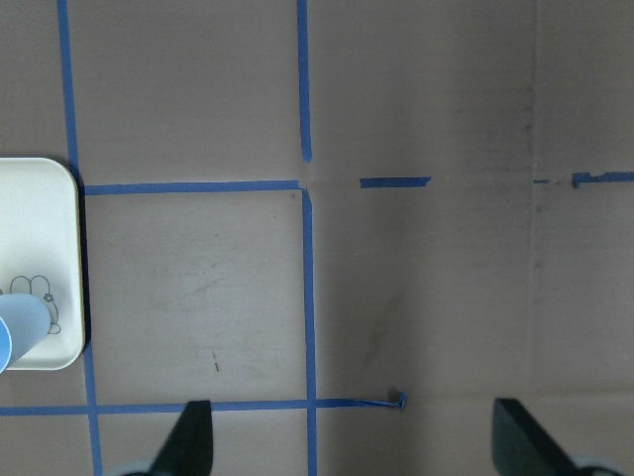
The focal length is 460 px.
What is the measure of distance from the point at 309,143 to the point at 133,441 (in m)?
0.381

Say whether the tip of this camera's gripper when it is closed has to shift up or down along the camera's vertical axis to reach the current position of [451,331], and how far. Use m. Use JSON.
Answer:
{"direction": "down", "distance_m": 0.044}

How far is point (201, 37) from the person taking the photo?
46.3 centimetres

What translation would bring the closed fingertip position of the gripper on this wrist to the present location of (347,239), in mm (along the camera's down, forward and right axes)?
(-56, 327, 16)

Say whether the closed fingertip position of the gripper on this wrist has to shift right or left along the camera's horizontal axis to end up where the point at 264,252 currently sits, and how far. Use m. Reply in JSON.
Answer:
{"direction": "left", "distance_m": 0.072}

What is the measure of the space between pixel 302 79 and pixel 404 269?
0.737 feet

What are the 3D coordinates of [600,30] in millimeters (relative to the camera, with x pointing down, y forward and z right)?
(-213, 467, 287)

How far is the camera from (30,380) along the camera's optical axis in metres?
0.499

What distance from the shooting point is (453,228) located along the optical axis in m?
0.487

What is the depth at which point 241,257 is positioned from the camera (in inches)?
19.21

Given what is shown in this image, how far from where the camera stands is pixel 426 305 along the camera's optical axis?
49.6 cm

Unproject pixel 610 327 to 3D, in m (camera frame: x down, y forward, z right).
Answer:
(0.099, 0.501, 0.318)

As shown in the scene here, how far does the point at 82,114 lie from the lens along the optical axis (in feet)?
1.543

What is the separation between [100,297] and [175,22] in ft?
0.972

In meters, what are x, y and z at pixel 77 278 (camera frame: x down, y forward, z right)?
(0.043, 0.481, -0.256)

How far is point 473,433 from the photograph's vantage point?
1.681 feet

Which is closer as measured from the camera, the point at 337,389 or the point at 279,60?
the point at 279,60

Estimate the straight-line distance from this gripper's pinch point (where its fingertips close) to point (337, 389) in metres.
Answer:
0.361

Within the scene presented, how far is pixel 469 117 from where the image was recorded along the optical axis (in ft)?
1.558

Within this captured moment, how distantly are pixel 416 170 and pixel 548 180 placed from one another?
140 mm

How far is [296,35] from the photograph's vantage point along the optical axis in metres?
0.464

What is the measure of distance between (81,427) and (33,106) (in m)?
0.348

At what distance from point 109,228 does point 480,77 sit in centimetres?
41.7

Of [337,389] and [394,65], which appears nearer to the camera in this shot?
[394,65]
